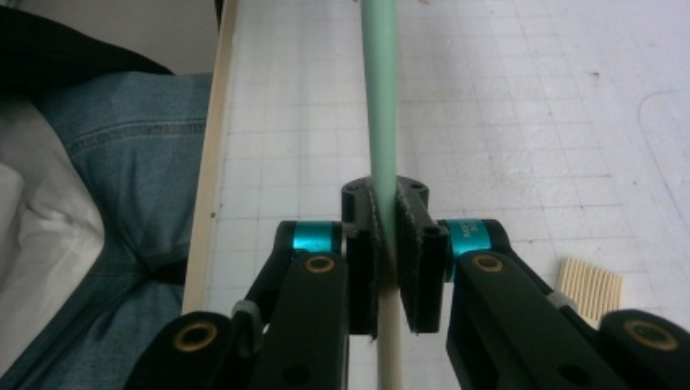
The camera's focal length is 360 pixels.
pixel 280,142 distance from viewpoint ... 0.225 meters
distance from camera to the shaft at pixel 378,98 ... 0.085 meters
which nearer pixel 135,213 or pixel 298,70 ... pixel 298,70
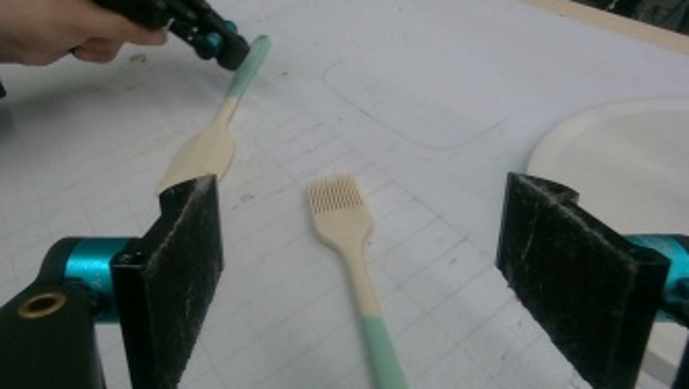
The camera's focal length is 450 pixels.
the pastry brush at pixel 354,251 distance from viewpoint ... 0.239 meters
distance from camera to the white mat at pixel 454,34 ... 0.409 meters
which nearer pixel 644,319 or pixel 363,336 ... pixel 644,319
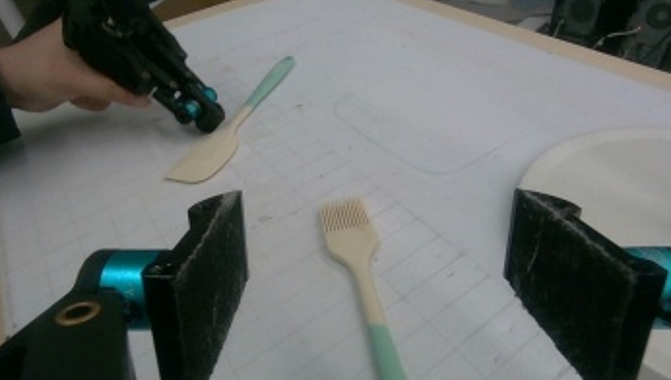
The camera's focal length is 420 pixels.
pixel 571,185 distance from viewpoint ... 0.270 meters
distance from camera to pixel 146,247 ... 0.280 meters
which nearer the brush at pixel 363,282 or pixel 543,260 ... pixel 543,260
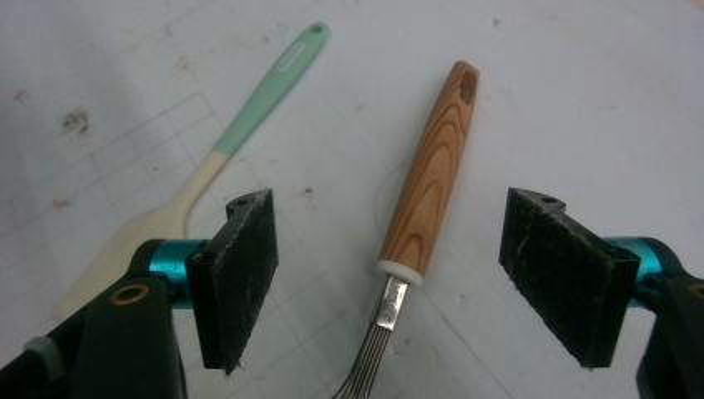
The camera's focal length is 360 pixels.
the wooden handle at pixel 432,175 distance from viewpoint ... 0.158 meters
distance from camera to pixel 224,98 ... 0.214 meters
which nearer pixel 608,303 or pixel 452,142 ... pixel 608,303
